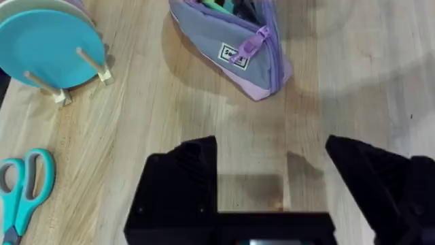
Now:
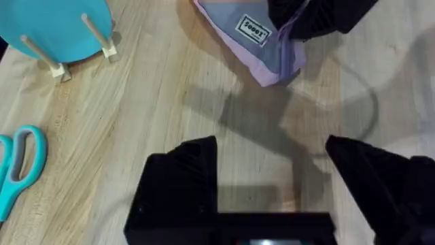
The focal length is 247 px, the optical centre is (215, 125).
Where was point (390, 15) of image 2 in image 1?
[366, 24]
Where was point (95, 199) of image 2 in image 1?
[100, 212]
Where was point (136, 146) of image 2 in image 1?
[134, 162]
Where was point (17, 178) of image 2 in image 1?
[31, 197]
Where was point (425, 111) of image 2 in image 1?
[398, 116]
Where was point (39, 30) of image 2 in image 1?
[39, 64]
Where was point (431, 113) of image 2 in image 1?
[403, 118]
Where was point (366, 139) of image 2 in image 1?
hidden
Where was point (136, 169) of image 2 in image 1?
[135, 183]
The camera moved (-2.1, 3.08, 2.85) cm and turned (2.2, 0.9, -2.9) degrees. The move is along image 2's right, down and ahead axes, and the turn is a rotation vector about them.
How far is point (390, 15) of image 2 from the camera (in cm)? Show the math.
Match in image 1: (366, 24)
Lens distortion: small
Corrected for the turn = (366, 24) rotated by (-2.2, -0.9, 2.9) degrees = (363, 43)
Disparity in y = 43 − 15 = 28 px
Pixels from centre = 43 − 125 = -82 px
Depth = (focal length × move down − pixels from centre × move ahead) ÷ disparity = (247 × 3.08 − (-82) × 2.85) ÷ 28 = (760.76 − (-233.7)) ÷ 28 = 994.46 ÷ 28 = 35.5 cm
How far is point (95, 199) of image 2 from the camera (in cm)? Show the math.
Match in image 1: (100, 212)
Lens distortion: small
Corrected for the turn = (100, 212) rotated by (-2.2, -0.9, 2.9) degrees = (89, 217)
Disparity in y = 217 − 199 = 18 px
Pixels from centre = 217 − 125 = 92 px
Depth = (focal length × move down − pixels from centre × move ahead) ÷ disparity = (247 × 3.08 − 92 × 2.85) ÷ 18 = (760.76 − 262.2) ÷ 18 = 498.56 ÷ 18 = 27.7 cm
